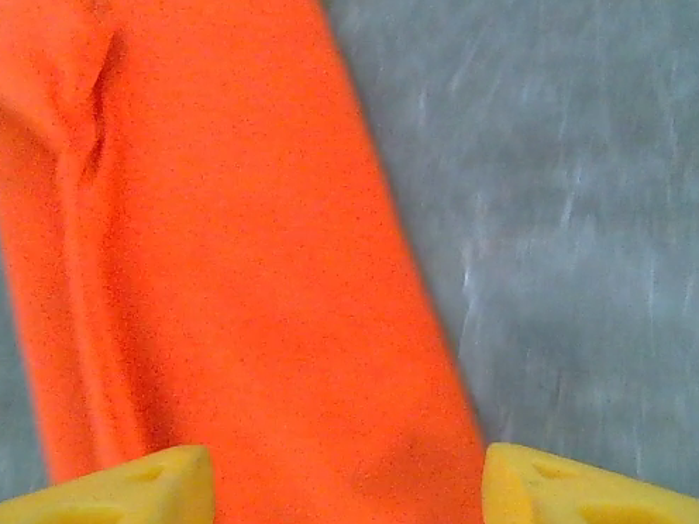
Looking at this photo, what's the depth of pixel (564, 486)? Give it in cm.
around 7.4 centimeters

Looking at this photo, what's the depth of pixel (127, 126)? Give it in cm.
around 21.9 centimeters

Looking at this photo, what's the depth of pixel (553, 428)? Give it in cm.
around 16.6 centimeters

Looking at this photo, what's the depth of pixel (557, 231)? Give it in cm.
around 17.5 centimeters

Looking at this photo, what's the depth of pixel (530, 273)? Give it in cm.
around 17.5 centimeters

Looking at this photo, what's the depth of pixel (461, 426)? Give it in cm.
around 16.9 centimeters

